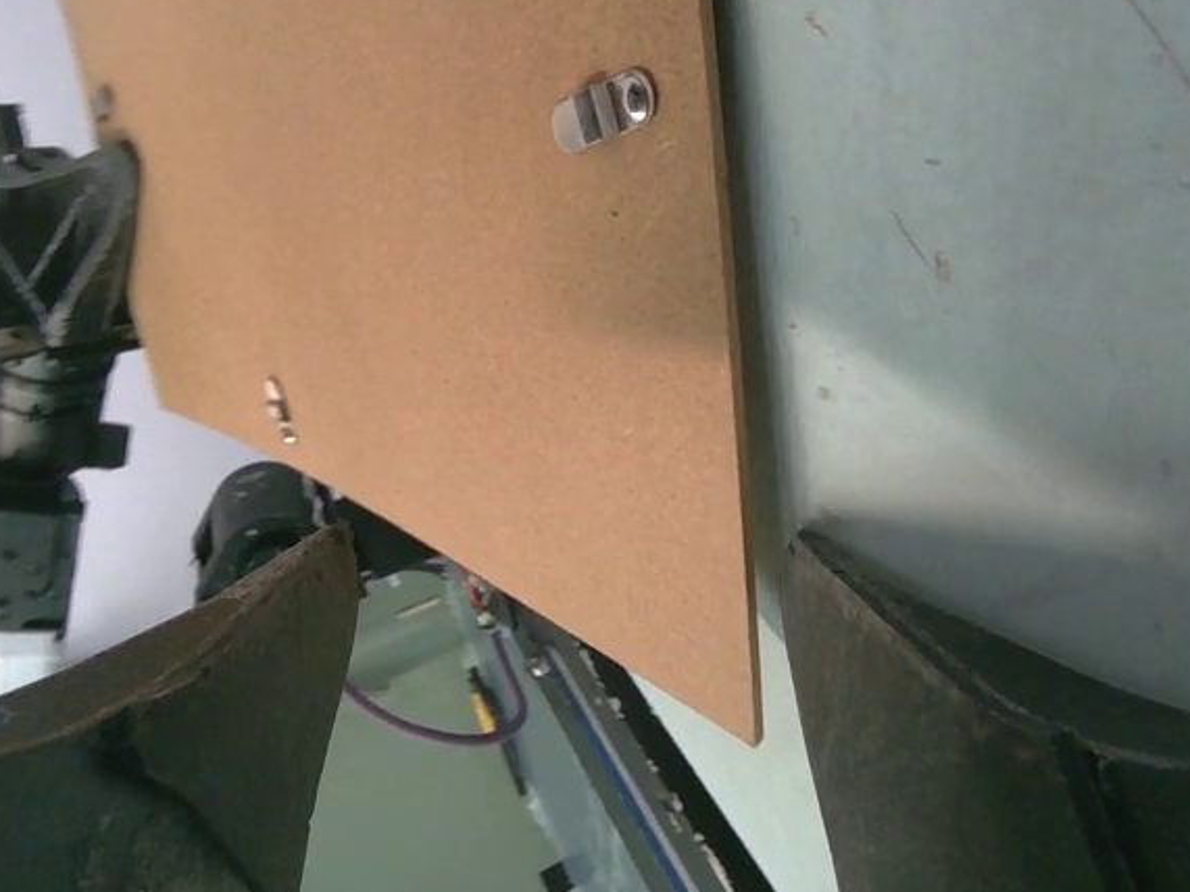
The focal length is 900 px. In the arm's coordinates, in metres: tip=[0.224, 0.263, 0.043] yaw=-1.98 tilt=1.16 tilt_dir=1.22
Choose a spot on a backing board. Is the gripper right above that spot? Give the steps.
Backing board: pixel (463, 278)
Where the gripper would land: (681, 498)
Offset right in the image: about -0.063 m
Offset up in the image: about 0.002 m
Image right, in the arm's axes = (cos(yaw), sin(yaw)) = (cos(-1.98), sin(-1.98)) = (-0.398, -0.917)
Image up, in the arm's axes = (-sin(yaw), cos(yaw)) = (0.917, -0.398)
Move = offset right * image right + offset up * image up = -0.063 * (-0.398, -0.917) + 0.002 * (0.917, -0.398) = (0.027, 0.057) m
Goal = tip + move = (0.224, 0.263) + (0.027, 0.057) = (0.251, 0.320) m
Length of the move = sqrt(0.027^2 + 0.057^2) = 0.063 m
Lined up (within 0.02 m)? 0.063 >= 0.02, so no
